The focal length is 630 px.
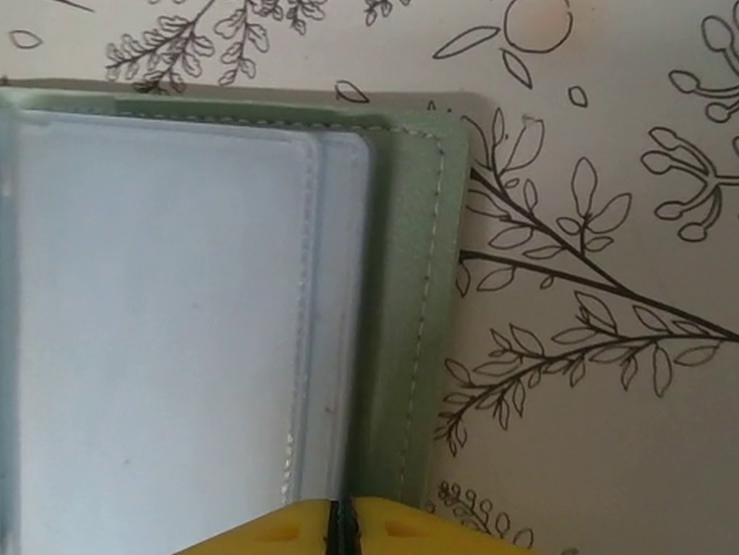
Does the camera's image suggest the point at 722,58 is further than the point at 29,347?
No

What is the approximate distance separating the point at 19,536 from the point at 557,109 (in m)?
0.123

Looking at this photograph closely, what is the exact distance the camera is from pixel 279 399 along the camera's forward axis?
0.320 ft

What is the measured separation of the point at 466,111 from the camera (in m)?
0.091

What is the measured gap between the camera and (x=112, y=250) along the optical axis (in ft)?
0.331

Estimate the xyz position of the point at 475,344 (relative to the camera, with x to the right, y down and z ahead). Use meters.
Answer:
(0.016, 0.010, 0.095)

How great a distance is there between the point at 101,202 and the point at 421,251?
5.3 cm

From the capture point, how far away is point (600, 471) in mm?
93

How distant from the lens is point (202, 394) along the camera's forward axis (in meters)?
0.101

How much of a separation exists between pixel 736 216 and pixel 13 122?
0.366ft

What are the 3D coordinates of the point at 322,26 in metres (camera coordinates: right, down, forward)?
(-0.007, -0.038, 0.094)

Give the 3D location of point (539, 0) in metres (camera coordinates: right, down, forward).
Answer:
(0.023, -0.038, 0.087)

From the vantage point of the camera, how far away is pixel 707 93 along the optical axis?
0.084 metres

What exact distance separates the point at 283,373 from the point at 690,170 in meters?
0.064

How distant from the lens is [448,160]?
0.092 meters

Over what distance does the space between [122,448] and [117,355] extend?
1.7cm

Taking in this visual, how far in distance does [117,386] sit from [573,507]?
0.077m

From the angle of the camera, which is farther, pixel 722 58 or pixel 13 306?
pixel 13 306

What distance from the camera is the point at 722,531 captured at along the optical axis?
90mm

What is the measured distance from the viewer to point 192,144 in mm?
94

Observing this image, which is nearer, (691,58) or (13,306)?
(691,58)
